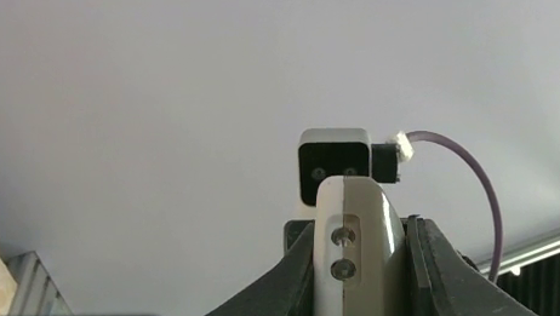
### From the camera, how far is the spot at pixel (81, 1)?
~61.7 cm.

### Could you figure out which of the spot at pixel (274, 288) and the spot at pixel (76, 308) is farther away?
The spot at pixel (76, 308).

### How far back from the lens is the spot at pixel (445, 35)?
~70.6 cm.

